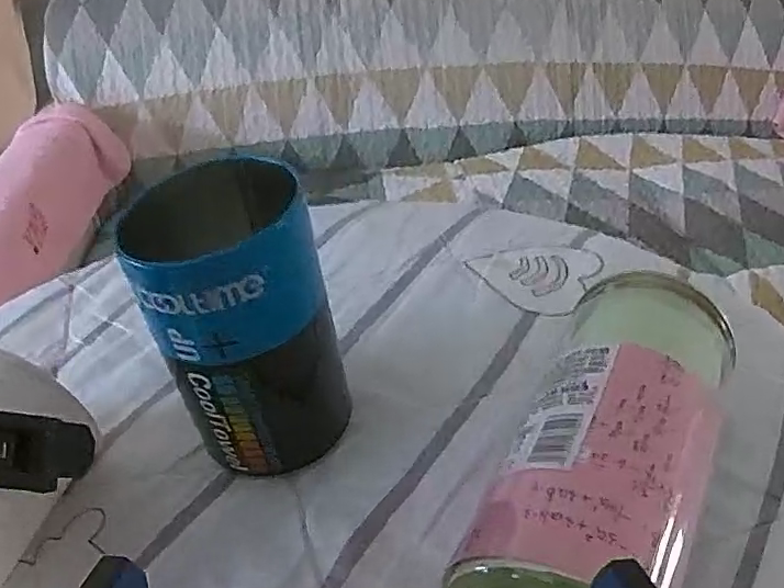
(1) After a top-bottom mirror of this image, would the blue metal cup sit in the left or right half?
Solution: Left
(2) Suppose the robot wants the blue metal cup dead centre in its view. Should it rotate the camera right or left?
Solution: Left
